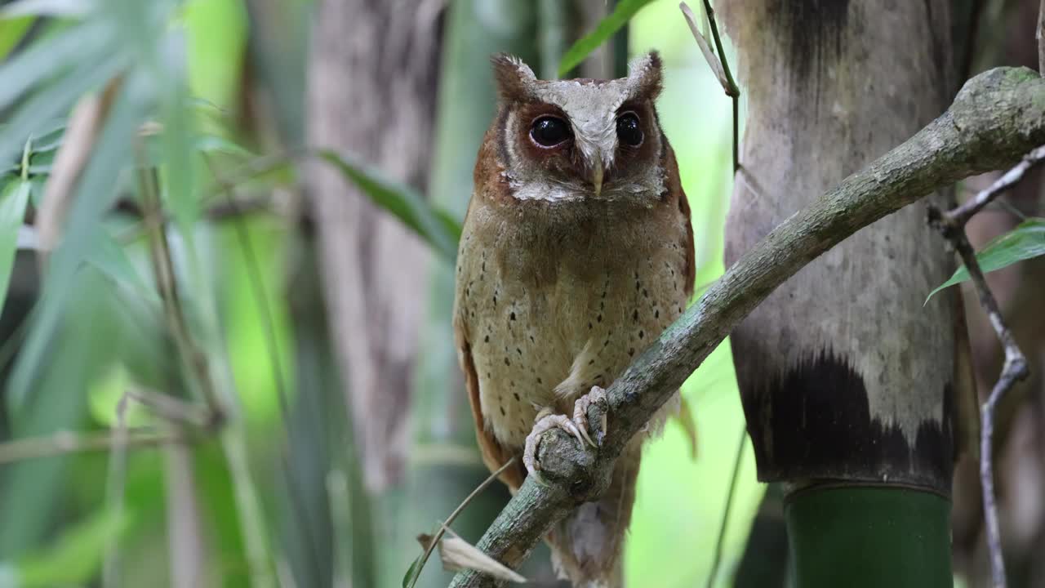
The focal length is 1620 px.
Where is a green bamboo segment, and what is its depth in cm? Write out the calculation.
Position in the image: (869, 538)
Endpoints: (788, 534), (949, 542)
Apparent size = √((949 − 788)² + (542 − 534)²) = 161 px
Real size ≈ 6.8 cm
Distance from the camera = focal length × real size ÷ apparent size = 1620 × 6.8 ÷ 161 = 68.4 cm
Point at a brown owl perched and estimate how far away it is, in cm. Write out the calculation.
Position in the image: (571, 278)
Endpoints: (558, 567), (579, 82)
Apparent size = √((579 − 558)² + (567 − 82)²) = 485 px
Real size ≈ 23.9 cm
Distance from the camera = focal length × real size ÷ apparent size = 1620 × 23.9 ÷ 485 = 79.8 cm
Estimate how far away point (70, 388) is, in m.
0.90
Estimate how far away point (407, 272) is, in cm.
115.8
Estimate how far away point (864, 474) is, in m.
0.69
